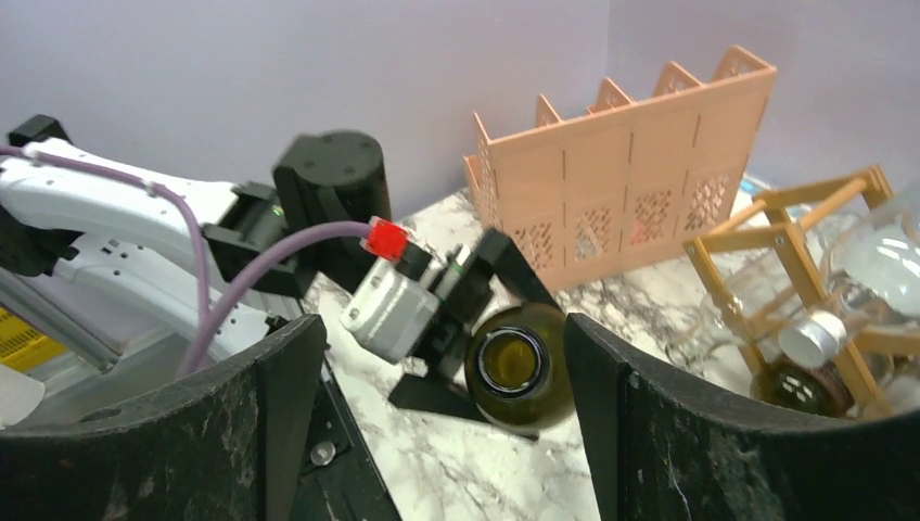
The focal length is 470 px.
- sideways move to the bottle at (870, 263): 34.0 centimeters to the right.
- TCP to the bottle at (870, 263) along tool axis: 16.3 centimeters.
